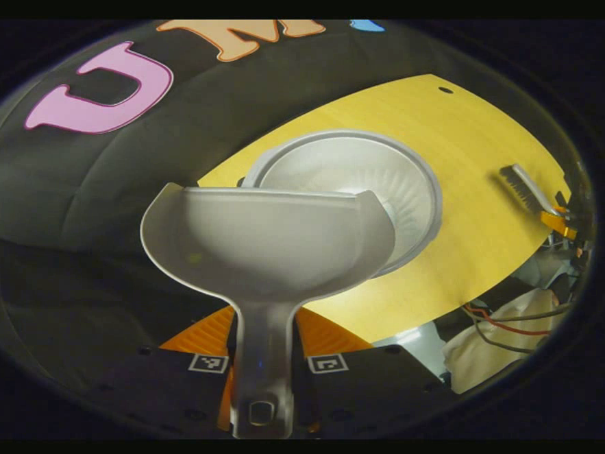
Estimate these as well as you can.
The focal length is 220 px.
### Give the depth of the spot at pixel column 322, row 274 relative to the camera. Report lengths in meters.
~0.157 meters

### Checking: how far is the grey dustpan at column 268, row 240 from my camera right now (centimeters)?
~16.4 centimeters

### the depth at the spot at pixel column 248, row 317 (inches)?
~4.3 inches

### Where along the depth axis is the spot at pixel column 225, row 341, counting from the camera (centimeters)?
~8.6 centimeters

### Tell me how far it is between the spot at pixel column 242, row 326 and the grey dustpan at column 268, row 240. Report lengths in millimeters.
~79 millimeters

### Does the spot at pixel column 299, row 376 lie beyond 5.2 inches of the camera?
no

